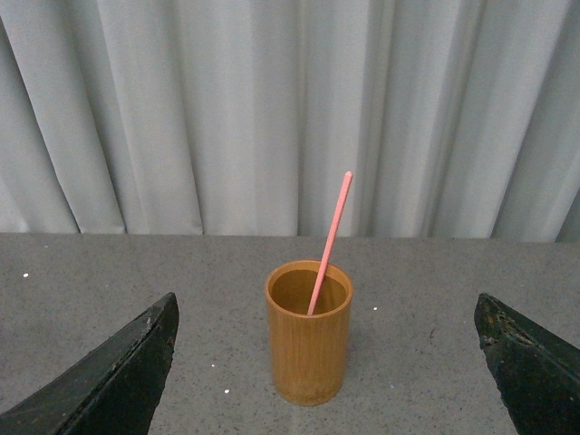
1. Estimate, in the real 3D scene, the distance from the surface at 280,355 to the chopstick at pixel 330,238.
approximately 12.3 centimetres
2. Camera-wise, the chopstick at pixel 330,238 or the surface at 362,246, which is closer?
the chopstick at pixel 330,238
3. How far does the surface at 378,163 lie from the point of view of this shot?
approximately 63.6 centimetres
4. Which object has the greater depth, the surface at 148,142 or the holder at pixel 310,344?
the surface at 148,142
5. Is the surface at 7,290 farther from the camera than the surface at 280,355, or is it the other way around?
the surface at 7,290
